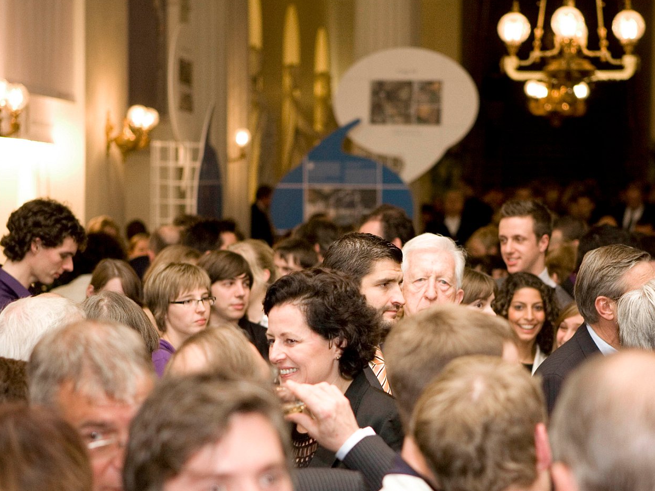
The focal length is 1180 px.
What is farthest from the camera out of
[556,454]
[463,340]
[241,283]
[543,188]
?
[543,188]

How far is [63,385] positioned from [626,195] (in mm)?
12507

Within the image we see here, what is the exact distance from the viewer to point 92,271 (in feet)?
26.6

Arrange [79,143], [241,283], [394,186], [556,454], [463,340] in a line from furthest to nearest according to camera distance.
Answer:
[79,143] → [394,186] → [241,283] → [463,340] → [556,454]

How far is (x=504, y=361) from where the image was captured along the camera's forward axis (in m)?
2.36

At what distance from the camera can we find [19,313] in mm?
3727

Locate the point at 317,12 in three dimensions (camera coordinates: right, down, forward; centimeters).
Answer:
(-20, -515, 2653)

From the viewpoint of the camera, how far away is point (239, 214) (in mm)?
18016

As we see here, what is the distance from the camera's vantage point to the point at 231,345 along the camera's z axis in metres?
2.75

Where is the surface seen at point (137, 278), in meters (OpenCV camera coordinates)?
(-0.97, 0.17, 6.12)

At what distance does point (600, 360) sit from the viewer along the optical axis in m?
1.77

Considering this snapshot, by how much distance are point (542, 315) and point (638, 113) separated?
21327 millimetres

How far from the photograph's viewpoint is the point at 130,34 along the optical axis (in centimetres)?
1541

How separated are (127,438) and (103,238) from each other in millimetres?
6483

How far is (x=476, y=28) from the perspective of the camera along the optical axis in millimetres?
26443

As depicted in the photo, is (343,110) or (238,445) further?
(343,110)

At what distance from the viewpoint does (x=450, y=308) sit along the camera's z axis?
273 cm

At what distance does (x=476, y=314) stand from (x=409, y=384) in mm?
252

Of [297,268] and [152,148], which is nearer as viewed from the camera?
[297,268]

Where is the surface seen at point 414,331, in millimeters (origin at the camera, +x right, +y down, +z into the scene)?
(196, 193, 2654)

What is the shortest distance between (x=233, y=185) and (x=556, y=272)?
36.3ft

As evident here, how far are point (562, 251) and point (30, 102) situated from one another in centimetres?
686

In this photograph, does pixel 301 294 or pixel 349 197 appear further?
pixel 349 197
